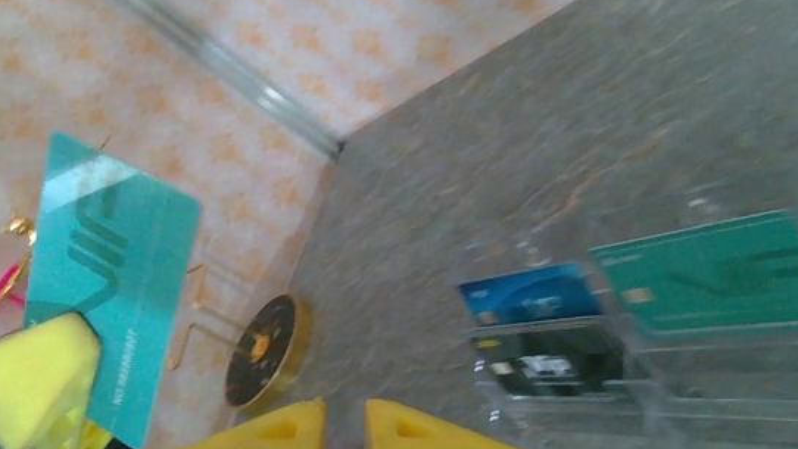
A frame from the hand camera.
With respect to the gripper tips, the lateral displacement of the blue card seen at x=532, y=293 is 10.4 cm right.
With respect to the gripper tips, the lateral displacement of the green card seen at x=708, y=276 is 15.9 cm right.
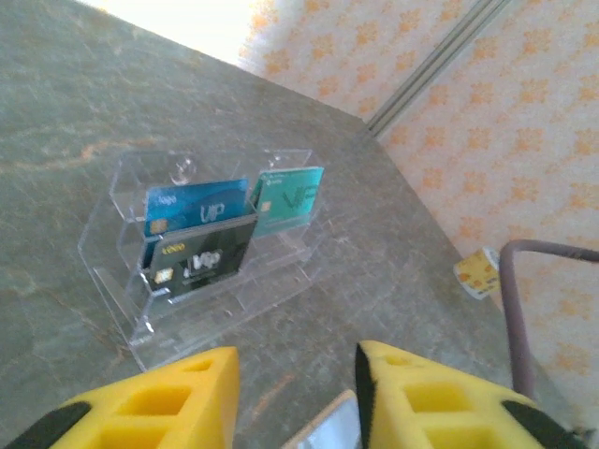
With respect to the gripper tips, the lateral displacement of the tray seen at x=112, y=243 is 14.3 cm left.
